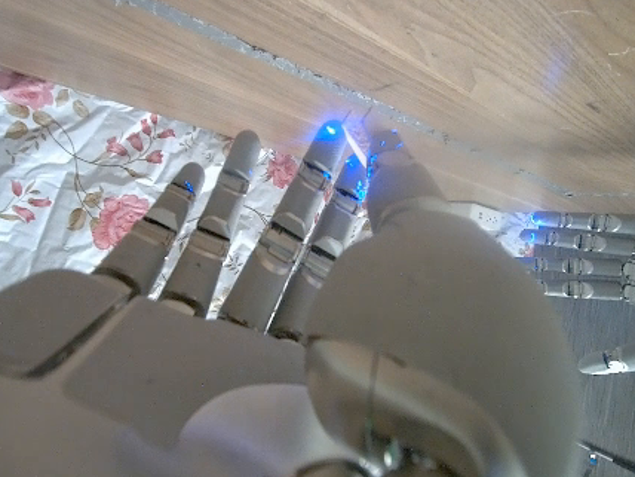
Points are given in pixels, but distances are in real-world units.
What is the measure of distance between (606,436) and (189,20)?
2265mm

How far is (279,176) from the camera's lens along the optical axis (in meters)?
0.57

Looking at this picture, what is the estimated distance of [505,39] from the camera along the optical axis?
0.22 m

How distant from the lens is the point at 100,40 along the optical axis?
267 mm

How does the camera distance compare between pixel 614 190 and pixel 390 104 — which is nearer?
pixel 390 104

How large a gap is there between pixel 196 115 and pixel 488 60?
340mm

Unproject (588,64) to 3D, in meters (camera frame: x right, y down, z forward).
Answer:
(0.174, -0.104, 0.238)

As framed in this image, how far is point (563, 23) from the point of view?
0.662 feet

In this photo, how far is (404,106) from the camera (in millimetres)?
332

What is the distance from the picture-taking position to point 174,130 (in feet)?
1.54

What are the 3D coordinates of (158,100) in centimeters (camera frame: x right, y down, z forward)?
(-19.8, -15.7, 39.2)

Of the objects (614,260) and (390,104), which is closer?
(390,104)

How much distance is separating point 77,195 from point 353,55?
384 mm

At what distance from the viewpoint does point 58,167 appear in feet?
1.30

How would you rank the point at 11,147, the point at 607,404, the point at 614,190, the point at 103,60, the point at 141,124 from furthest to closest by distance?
the point at 607,404 > the point at 614,190 > the point at 141,124 > the point at 11,147 > the point at 103,60

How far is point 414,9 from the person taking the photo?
0.656 ft

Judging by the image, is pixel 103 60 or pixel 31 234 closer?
pixel 103 60

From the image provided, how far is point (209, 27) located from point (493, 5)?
0.18m

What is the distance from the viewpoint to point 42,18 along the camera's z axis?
0.800ft

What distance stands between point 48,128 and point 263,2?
354 millimetres

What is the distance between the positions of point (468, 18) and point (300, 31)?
102 mm

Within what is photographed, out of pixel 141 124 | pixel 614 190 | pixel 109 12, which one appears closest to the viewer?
pixel 109 12

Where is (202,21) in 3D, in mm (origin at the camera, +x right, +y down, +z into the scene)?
(-82, -142, 229)
